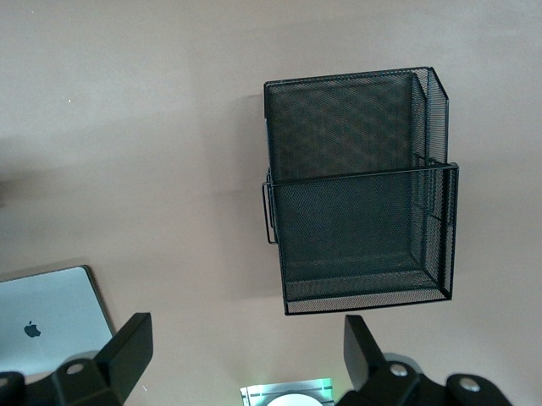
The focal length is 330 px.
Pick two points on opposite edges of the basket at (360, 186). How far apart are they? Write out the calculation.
True size ~ 36.8 cm
Opposite edges: (350, 74), (372, 307)
Size in pixels = sqrt((372 - 350)**2 + (307 - 74)**2) = 234 px
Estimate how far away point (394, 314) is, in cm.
65.7
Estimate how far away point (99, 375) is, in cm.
10.6
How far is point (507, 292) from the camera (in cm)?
64.3
